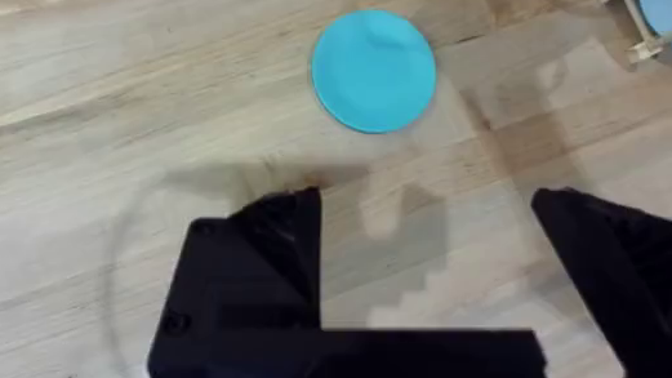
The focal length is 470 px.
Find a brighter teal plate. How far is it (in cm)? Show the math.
Location: (372, 63)
Edge pixels: (311, 71), (435, 71)
Apparent size = 435 - 311 = 124 px
Actual size ≈ 11.5 cm
Distance = focal length × actual size / apparent size = 470 × 11.5 / 124 = 43.6 cm
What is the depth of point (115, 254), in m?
0.390
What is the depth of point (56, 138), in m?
0.394
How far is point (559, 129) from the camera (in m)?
0.454
